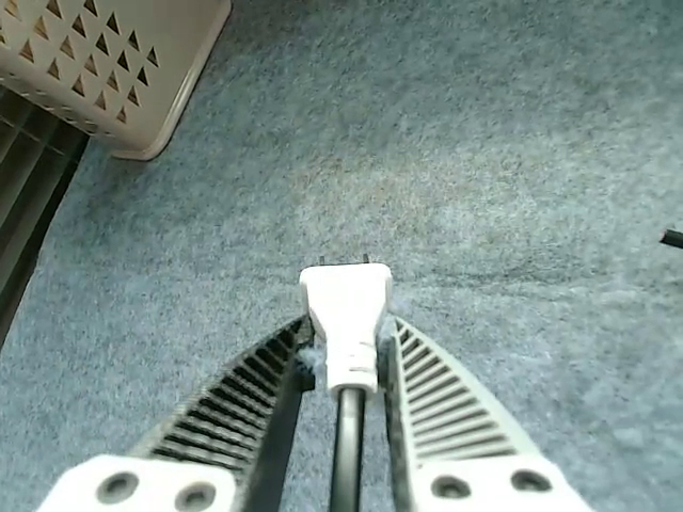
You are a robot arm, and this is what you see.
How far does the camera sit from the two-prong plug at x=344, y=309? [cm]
12.3 cm.
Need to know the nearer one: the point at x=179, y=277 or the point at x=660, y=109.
The point at x=660, y=109.
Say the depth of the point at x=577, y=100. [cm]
18.9 cm.
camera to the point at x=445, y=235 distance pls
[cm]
19.6 cm.
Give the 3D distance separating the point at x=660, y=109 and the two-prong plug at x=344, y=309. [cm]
14.0 cm.
